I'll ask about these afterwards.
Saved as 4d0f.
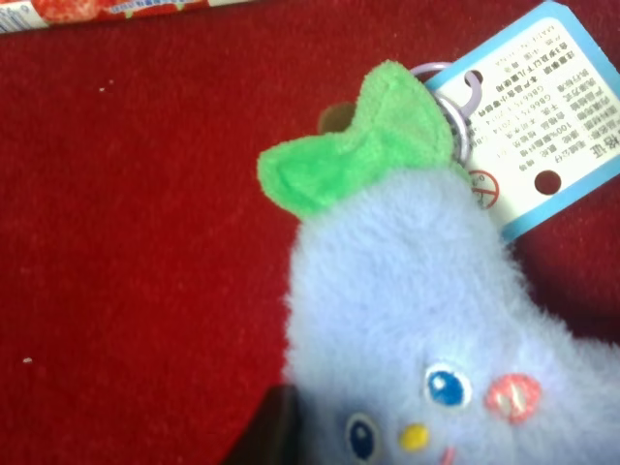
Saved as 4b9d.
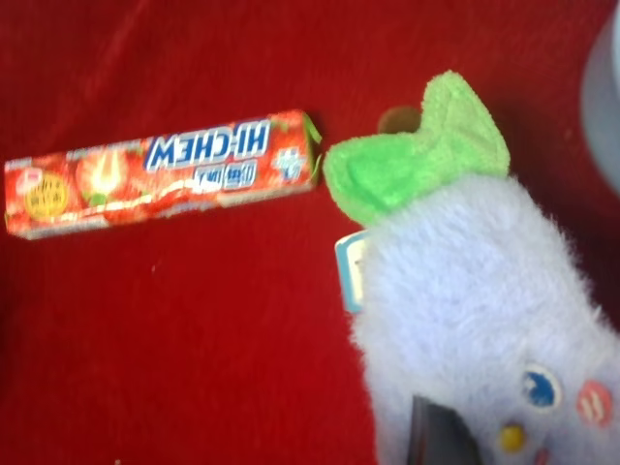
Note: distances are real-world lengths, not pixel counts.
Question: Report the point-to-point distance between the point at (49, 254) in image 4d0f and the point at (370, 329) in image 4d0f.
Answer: ~100mm

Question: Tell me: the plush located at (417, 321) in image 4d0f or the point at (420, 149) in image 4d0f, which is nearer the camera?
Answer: the plush located at (417, 321) in image 4d0f

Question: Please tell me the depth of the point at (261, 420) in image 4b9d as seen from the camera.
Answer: ~230mm

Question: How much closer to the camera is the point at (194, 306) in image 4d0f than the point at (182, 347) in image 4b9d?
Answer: 84mm

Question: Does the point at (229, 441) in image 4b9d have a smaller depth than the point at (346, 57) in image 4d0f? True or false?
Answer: false

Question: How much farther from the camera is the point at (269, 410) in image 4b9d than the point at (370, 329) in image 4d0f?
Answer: 128mm

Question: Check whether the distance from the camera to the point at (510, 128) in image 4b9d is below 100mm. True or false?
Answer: false

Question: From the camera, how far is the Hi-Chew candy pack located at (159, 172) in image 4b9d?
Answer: ~235mm

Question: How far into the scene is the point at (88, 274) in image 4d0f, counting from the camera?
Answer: ~158mm

